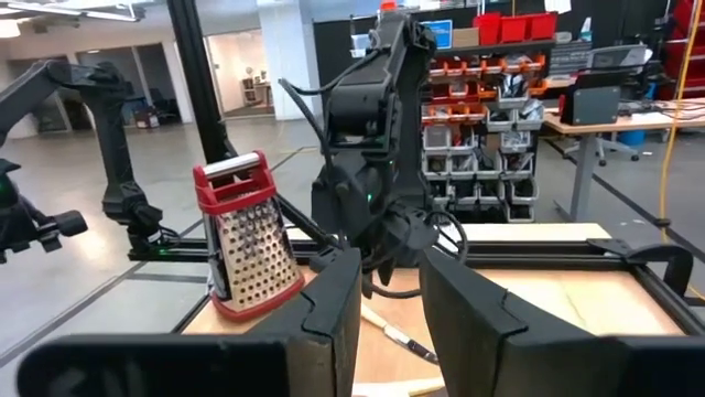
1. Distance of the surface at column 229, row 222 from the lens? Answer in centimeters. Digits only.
52.7
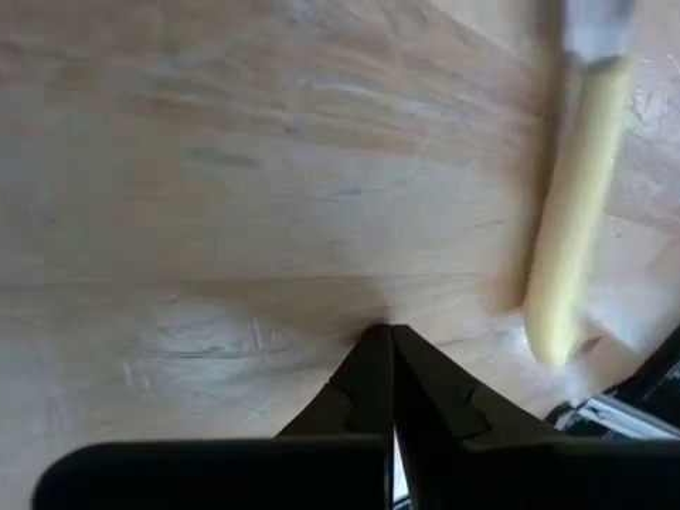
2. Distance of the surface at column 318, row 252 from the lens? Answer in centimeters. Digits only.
8.4
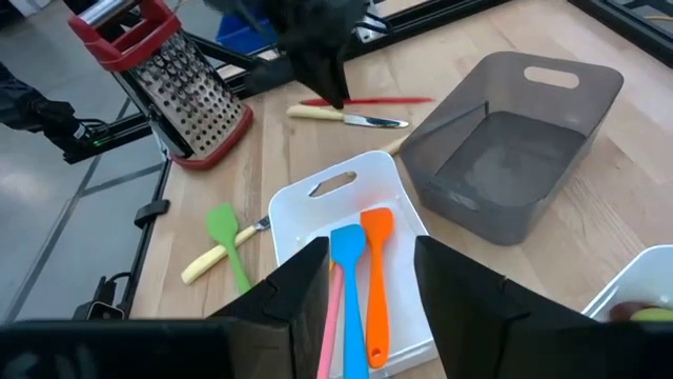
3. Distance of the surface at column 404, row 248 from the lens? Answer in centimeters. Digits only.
35.6
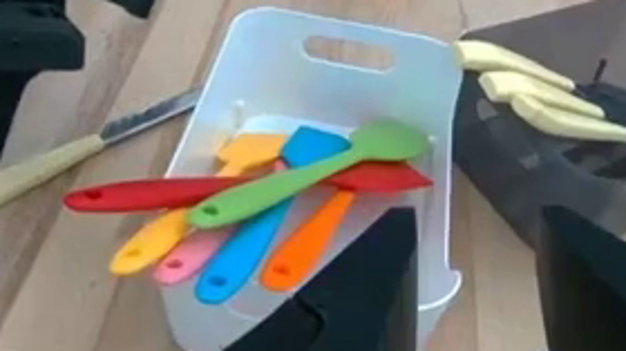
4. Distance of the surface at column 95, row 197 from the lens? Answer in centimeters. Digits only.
30.4
